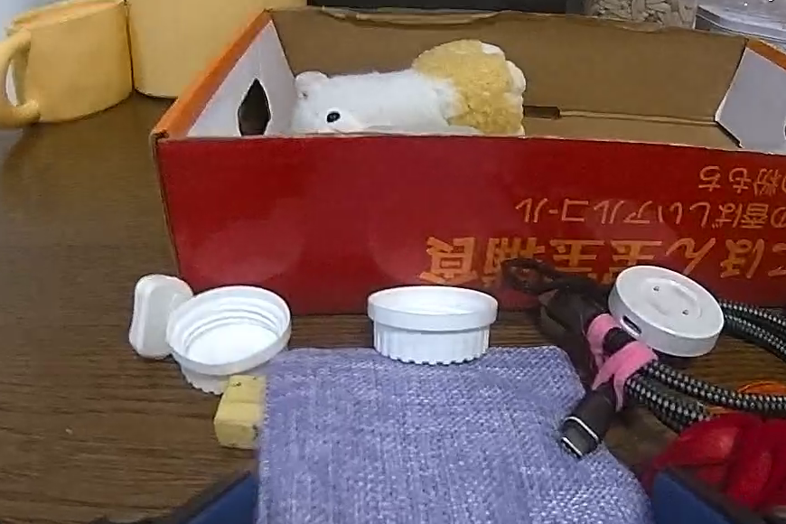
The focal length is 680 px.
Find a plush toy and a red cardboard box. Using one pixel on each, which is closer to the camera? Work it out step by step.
Plush toy: pixel (462, 86), depth ≈ 31.6 cm
Red cardboard box: pixel (647, 151), depth ≈ 21.0 cm
Depths: 21.0 < 31.6
Closer: red cardboard box
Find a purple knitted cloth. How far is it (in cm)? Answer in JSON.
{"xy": [426, 522], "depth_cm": 14.7}
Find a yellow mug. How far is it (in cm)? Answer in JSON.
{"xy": [70, 61], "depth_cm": 39.1}
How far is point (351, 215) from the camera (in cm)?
21.4
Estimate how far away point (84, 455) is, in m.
0.18
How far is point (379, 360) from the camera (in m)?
0.20
